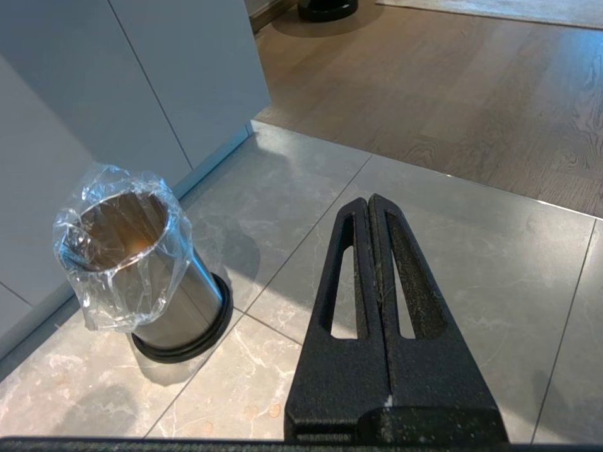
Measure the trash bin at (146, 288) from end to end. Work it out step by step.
Physical size ≈ 39.5 cm
Opposite edges: (83, 179), (187, 359)
Size in pixels = √((187 − 83)² + (359 − 179)²) = 208 px
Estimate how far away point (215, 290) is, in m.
0.838
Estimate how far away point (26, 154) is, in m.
0.719
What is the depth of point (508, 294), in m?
0.817
